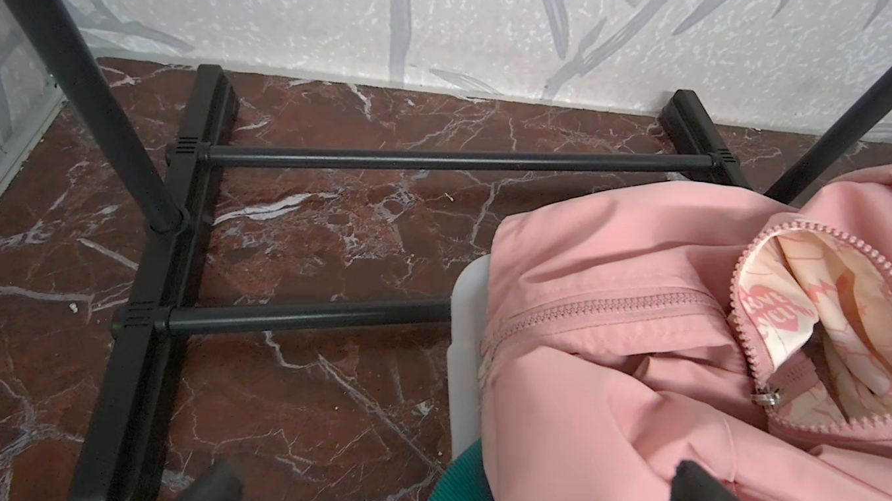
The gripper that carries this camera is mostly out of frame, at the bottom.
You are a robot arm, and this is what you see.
| sideways alignment to the zip near [768, 396] | Right 0.14m |
| the zip near [768, 396] forward offset from the fingertips along the tool axis | 0.09m |
